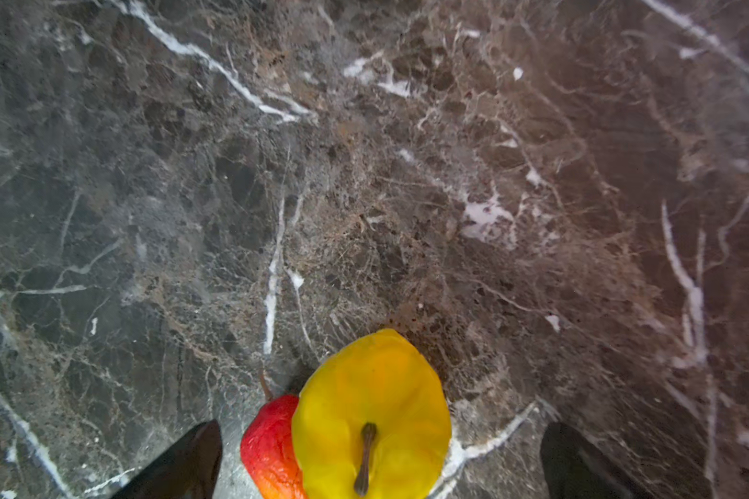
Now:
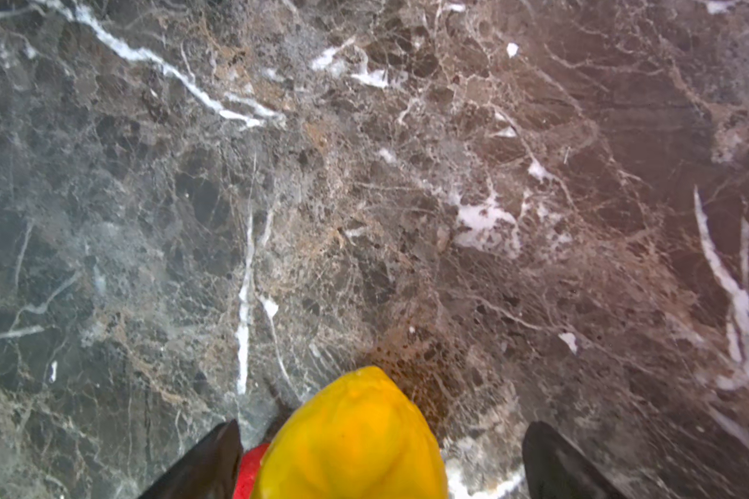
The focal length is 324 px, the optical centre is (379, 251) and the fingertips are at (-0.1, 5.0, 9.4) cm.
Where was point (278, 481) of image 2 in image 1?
[320, 402]
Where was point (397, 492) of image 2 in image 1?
[415, 415]
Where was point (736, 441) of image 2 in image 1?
[685, 411]
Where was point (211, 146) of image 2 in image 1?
[250, 136]
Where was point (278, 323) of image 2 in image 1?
[303, 294]
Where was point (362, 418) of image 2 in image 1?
[388, 359]
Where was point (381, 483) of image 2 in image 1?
[401, 409]
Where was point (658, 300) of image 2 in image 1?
[628, 291]
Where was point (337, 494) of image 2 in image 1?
[366, 416]
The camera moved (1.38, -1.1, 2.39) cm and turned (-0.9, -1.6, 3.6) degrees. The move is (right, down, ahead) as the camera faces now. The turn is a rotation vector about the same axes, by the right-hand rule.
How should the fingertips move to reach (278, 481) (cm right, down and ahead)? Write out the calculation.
Same point in image 1: (320, 402)
Lens distortion: small
Without the rotation = (320, 402) rotated by (0.9, 1.6, -3.6) degrees = (339, 398)
Parallax in y = 398 - 481 = -83 px
Pixels from centre = 398 - 251 = 147 px
Depth = (focal length * move down - pixels from centre * move ahead) / parallax = (324 * (-1.1) - 147 * 2.39) / (-83) = (-356.4 - 351.33) / (-83) = -707.73 / (-83) = 8.5 cm
Right of the camera: about -2.7 cm
Down from the camera: about 5.7 cm
Offset = (right, down, depth) - fingertips = (-2.7, 5.7, 8.5) - (-0.1, 5.0, 9.4) = (-2.6, 0.7, -0.9) cm
If I closed now, would that point be between the fingertips? maybe
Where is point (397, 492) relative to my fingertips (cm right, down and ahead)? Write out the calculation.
Same point in image 1: (415, 415)
Lens distortion: small
Without the rotation = (415, 415) rotated by (0.9, 1.6, -3.6) degrees = (434, 406)
Parallax in y = 406 - 492 = -86 px
Pixels from centre = 406 - 251 = 155 px
Depth = (focal length * move down - pixels from centre * move ahead) / parallax = (324 * (-1.1) - 155 * 2.39) / (-86) = (-356.4 - 370.45) / (-86) = -726.85 / (-86) = 8.5 cm
Right of the camera: about 0.5 cm
Down from the camera: about 5.9 cm
Offset = (right, down, depth) - fingertips = (0.5, 5.9, 8.5) - (-0.1, 5.0, 9.4) = (0.6, 0.9, -0.9) cm
If I closed now, would that point be between the fingertips? yes
